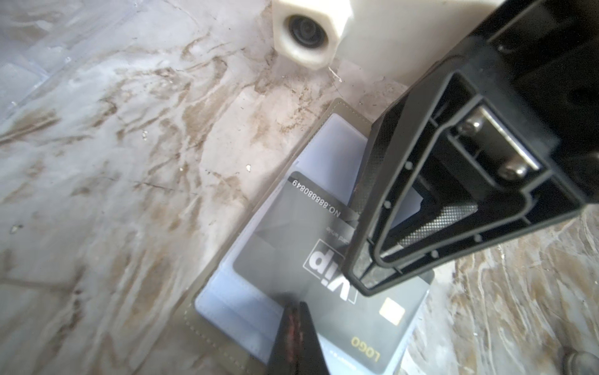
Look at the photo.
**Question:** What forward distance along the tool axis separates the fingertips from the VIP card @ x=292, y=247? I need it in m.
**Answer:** The axial distance from the jaws to the VIP card @ x=292, y=247 is 0.018 metres.

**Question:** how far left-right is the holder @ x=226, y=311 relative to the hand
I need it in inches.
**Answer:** Lining my fingers up with the holder @ x=226, y=311 takes a sideways move of 1.2 inches to the left.

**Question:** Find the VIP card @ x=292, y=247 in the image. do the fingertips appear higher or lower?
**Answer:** The fingertips are lower in the image.

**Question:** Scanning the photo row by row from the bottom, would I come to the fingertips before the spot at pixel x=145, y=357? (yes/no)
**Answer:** No.

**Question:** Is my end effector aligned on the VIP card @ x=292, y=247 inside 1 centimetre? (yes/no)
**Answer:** no

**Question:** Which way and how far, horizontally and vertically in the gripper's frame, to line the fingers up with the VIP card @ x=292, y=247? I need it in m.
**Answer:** The sideways and vertical offset from the gripper's axis to the VIP card @ x=292, y=247 is 0.002 metres to the left and 0.021 metres up.

